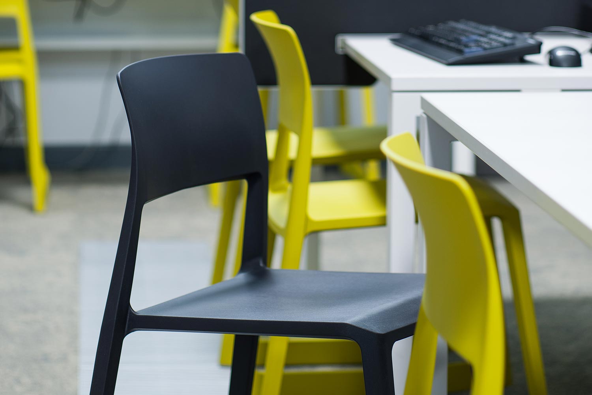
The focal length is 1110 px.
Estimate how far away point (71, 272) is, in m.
3.237
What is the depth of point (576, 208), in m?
1.438
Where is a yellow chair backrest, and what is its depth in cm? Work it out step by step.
Position in the image: (289, 100)
Edge pixels: (273, 12), (300, 202)
Apparent size = sqrt((300 - 273)^2 + (202 - 12)^2) = 192 px
Actual size: about 38.8 cm
Depth = focal length * actual size / apparent size = 1110 * 38.8 / 192 = 224.3 cm
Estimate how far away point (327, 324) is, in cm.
175.8
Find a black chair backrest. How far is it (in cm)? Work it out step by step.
Position in the image: (193, 138)
Edge pixels: (193, 55), (242, 268)
Apparent size = sqrt((242 - 193)^2 + (268 - 55)^2) = 219 px
Actual size: about 38.4 cm
Depth = focal length * actual size / apparent size = 1110 * 38.4 / 219 = 194.6 cm
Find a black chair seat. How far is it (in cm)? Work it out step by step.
Position in the image: (300, 301)
Edge pixels: (137, 313), (419, 299)
Apparent size = sqrt((419 - 137)^2 + (313 - 299)^2) = 282 px
Actual size: about 47.4 cm
Depth = focal length * actual size / apparent size = 1110 * 47.4 / 282 = 186.6 cm
